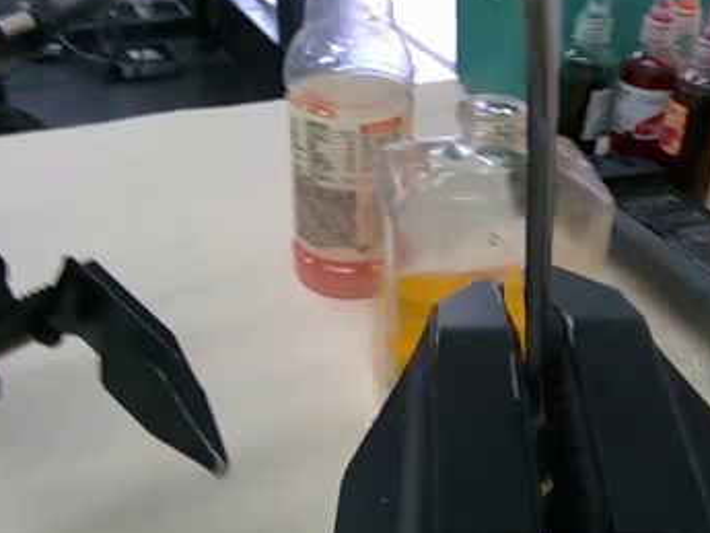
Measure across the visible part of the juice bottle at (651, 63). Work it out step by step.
Actual size ≈ 3.1 cm
Opposite edges: (628, 59), (676, 69)
Size in the image = √((676 − 628)² + (69 − 59)²) = 49 px
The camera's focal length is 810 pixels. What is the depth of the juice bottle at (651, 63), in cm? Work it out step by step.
Distance from the camera = focal length × actual size / size in the image = 810 × 3.1 / 49 = 51.2 cm
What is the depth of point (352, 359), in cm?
39.1
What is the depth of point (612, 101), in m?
0.53
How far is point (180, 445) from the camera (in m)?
0.24
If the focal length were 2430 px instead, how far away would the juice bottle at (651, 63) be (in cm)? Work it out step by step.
Distance from the camera = focal length × actual size / size in the image = 2430 × 3.1 / 49 = 153.7 cm
